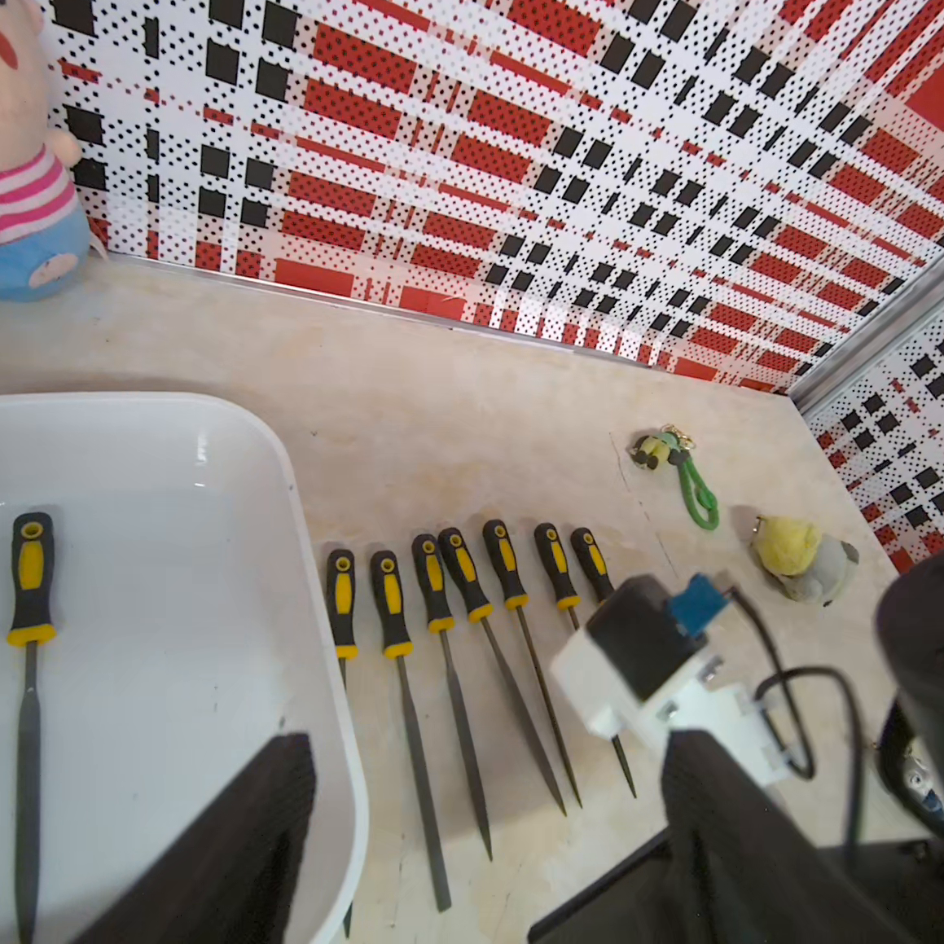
Question for the scene: gripper goes 40 centimeters ahead in its facing direction — is the handle at pixel <31, 528> still beyond it?
no

What's the horizontal offset of the handle at pixel <31, 528> from the tool tip in this view?
For the fingers to line up with the handle at pixel <31, 528>, the hand should shift 22.8 centimeters to the left.

